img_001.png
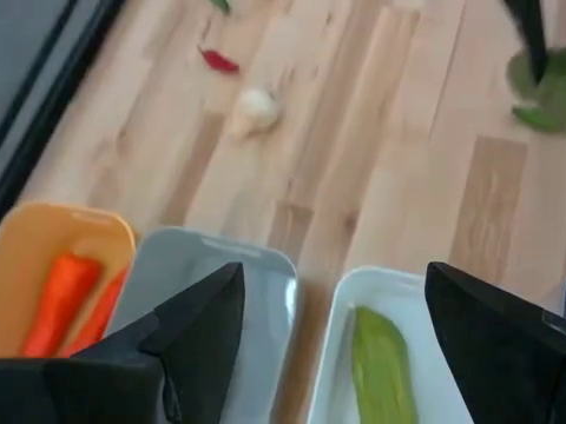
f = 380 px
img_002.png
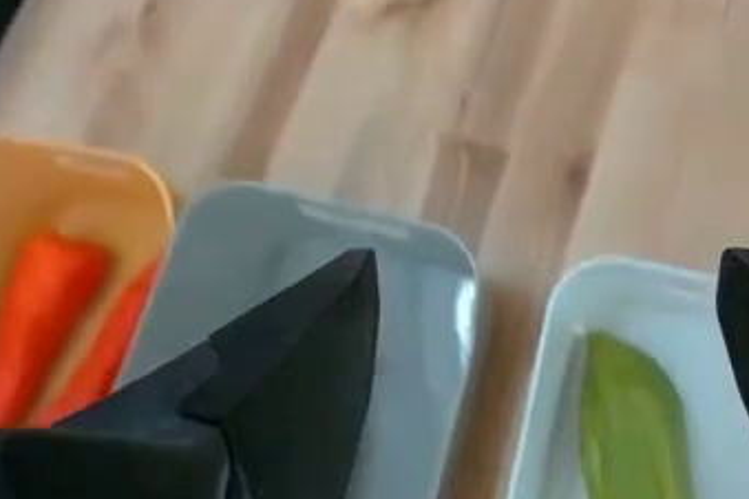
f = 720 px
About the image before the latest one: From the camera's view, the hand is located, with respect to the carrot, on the right.
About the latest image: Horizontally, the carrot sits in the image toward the left.
